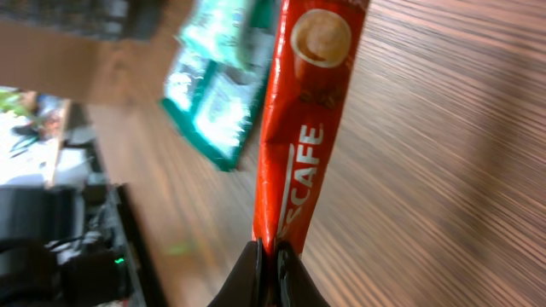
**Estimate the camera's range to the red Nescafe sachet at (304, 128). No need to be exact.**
About 8 cm from the camera.

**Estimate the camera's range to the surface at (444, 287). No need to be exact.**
About 13 cm from the camera.

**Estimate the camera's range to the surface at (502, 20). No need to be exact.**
About 12 cm from the camera.

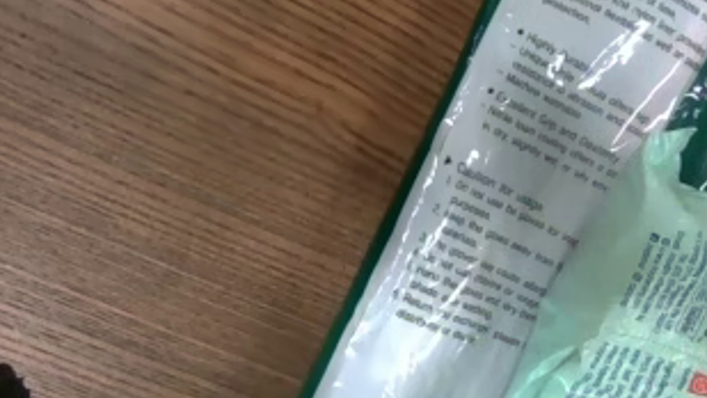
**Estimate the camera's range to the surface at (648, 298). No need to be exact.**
About 15 cm from the camera.

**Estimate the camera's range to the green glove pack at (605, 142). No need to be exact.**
About 18 cm from the camera.

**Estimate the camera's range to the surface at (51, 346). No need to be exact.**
About 19 cm from the camera.

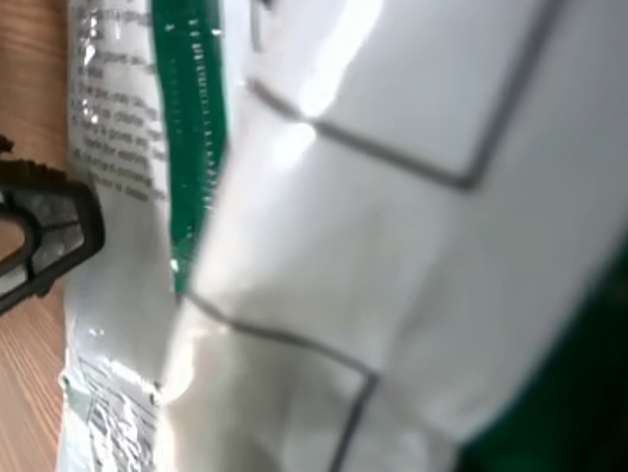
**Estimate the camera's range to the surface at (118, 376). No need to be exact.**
About 12 cm from the camera.

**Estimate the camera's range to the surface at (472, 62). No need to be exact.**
About 6 cm from the camera.

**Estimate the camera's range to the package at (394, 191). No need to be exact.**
About 7 cm from the camera.

